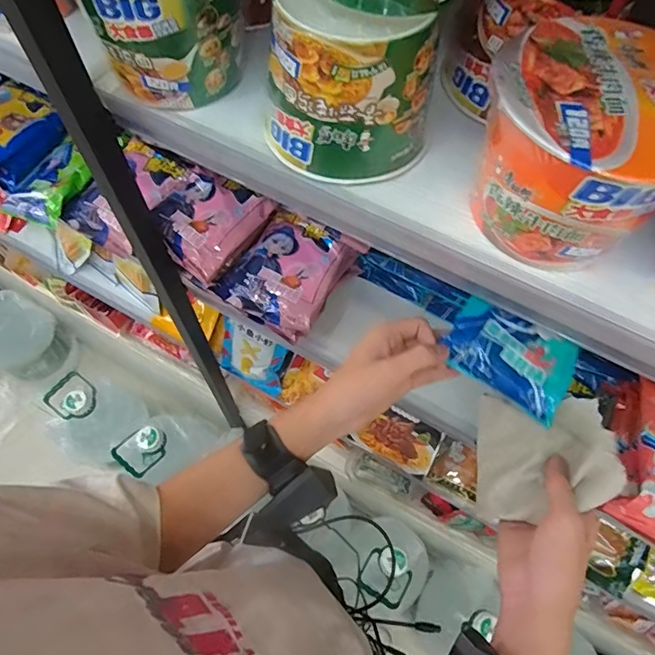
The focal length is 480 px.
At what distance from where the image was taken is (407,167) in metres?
0.399

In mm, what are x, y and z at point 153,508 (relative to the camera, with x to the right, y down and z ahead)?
(-149, 155, 407)

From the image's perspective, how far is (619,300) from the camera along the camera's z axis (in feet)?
1.198

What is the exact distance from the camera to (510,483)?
445 mm

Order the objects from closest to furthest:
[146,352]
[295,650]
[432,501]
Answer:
1. [295,650]
2. [432,501]
3. [146,352]

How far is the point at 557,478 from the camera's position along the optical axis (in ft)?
1.384

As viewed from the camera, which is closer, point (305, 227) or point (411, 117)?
point (411, 117)

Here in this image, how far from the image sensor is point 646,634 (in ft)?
2.959

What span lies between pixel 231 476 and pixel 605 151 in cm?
37.5

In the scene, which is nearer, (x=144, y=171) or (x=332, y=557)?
(x=144, y=171)

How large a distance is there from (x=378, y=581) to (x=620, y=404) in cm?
71.3

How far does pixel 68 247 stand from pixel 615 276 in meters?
1.035

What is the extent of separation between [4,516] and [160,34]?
34.3 centimetres

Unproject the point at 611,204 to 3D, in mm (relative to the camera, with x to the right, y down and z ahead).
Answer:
(166, -72, 278)

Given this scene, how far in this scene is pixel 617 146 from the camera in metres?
0.265

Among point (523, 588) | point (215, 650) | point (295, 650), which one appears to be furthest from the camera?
point (523, 588)

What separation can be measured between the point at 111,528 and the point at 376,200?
323 mm

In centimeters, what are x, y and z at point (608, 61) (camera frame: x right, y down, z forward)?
(17.5, -16.6, 29.7)

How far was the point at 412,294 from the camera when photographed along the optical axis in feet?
2.197

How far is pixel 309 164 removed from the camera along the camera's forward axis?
384 millimetres

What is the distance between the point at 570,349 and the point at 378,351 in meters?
0.190

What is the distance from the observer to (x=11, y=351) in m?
1.566

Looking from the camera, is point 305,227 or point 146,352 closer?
point 305,227
